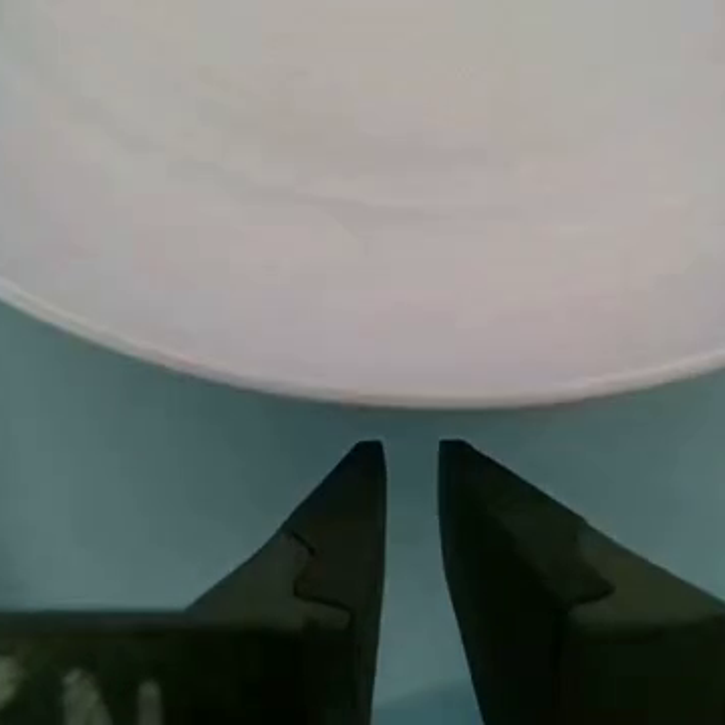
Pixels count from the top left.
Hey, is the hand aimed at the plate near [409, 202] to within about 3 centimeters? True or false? False
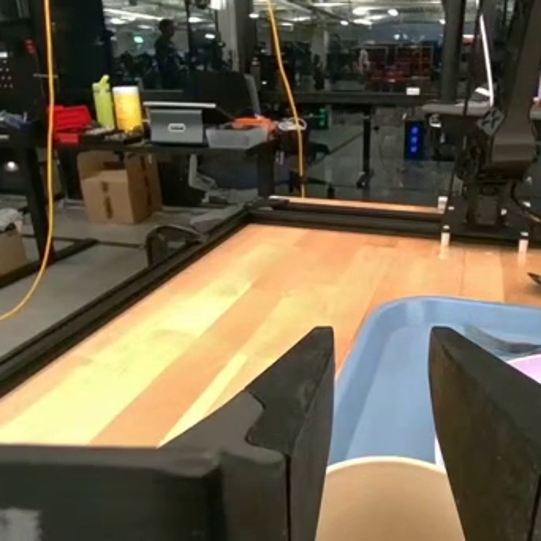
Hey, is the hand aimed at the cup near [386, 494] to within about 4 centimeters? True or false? False
